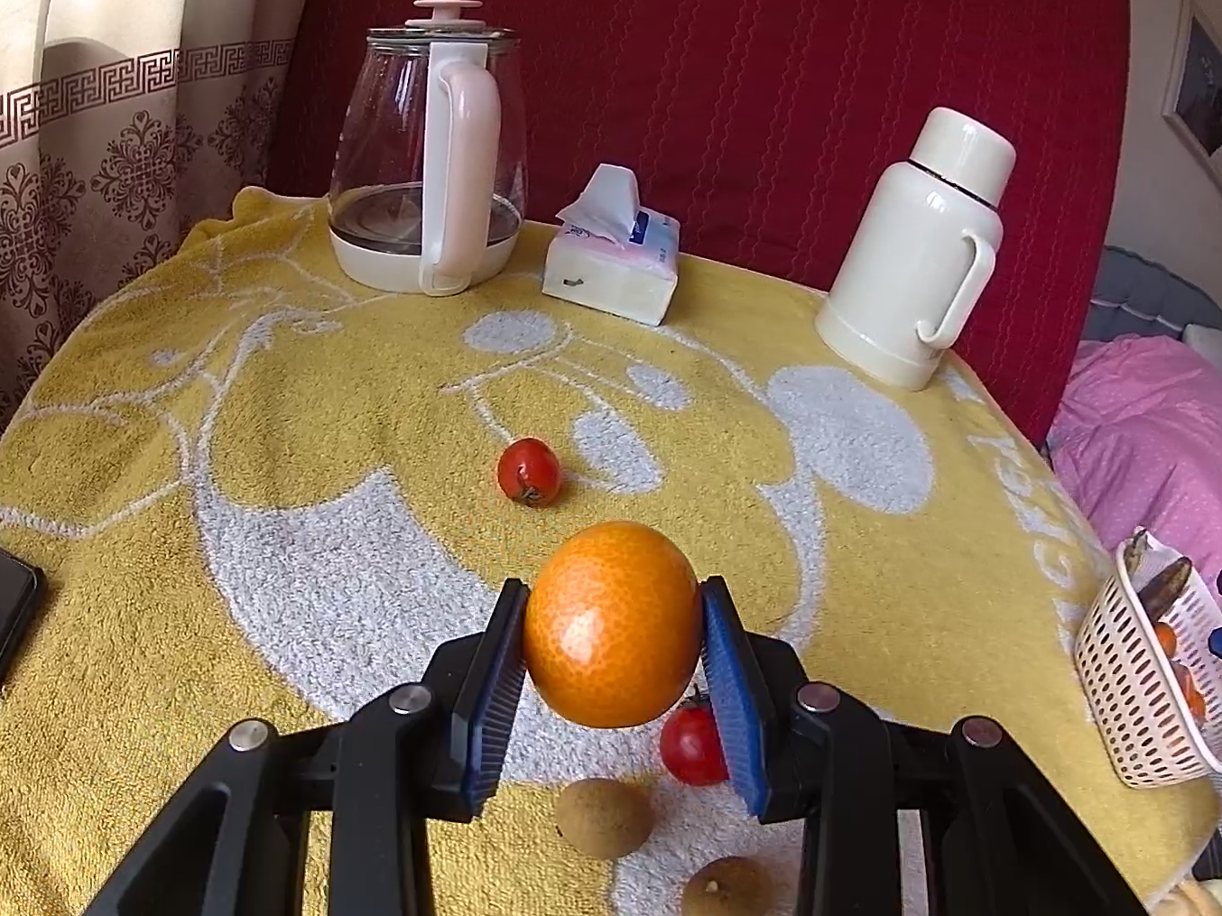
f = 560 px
Prompt: If you ran np.flipud on the photo, which side would the cream thermos at (922, 249) appear on, left or right?
Response: right

Prompt: If someone claimed the cherry tomato at (530, 470) is larger than the tissue pack at (613, 254), would they be in error?
Response: yes

Prompt: Suppose the cream thermos at (922, 249) and the tissue pack at (613, 254) swapped positions. From the camera's view, which side of the tissue pack at (613, 254) would the cream thermos at (922, 249) sit on, right or left?
Response: left

Prompt: If you slide a sheet of paper up over the printed photo from its bottom edge, which of the cherry tomato at (530, 470) or the cream thermos at (922, 249) gets hidden first?
Response: the cherry tomato

Prompt: With equal real widths, which would appear wider in the image: the cherry tomato at (530, 470) or the tissue pack at (613, 254)?
Response: the cherry tomato

